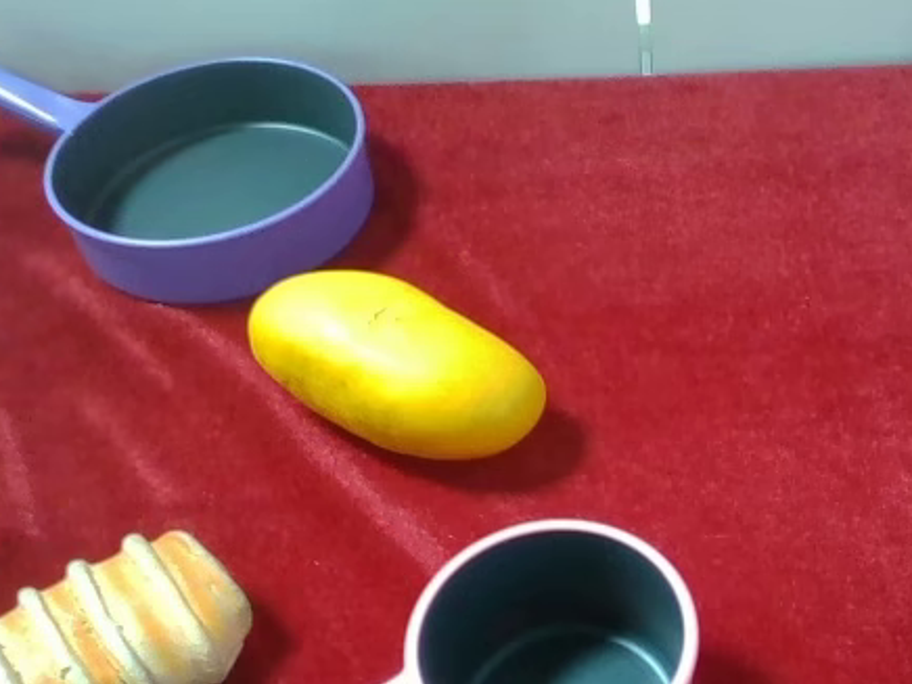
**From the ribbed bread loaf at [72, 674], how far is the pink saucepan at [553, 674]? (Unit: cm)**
15.2 cm.

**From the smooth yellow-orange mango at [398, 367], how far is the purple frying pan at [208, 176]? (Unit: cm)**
22.4 cm.

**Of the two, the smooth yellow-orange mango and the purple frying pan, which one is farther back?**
The purple frying pan.

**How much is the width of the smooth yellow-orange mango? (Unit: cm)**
6.0 cm.

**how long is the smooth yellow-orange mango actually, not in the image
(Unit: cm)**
11.4 cm.

